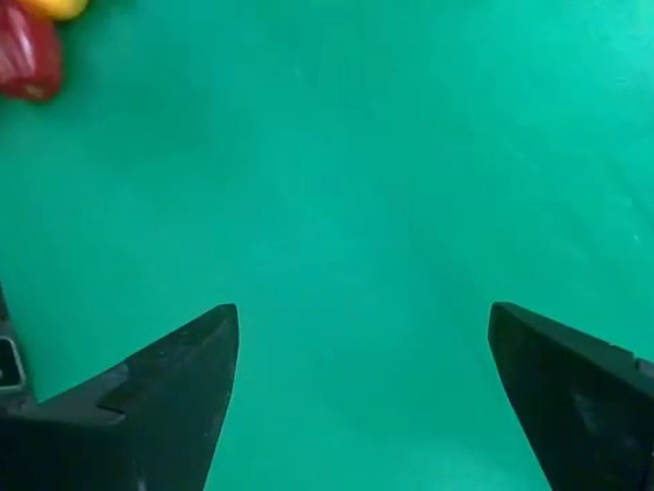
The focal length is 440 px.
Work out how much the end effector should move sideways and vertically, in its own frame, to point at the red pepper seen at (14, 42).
In the tool frame, pointing the fingers straight at the red pepper seen at (14, 42) calls for a shift of 28.5 cm left and 8.7 cm up.
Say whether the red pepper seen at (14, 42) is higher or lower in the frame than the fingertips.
In the frame, the red pepper seen at (14, 42) appears higher than the fingertips.
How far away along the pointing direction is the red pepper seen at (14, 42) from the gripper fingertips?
Roughly 32.2 cm ahead of the tips.
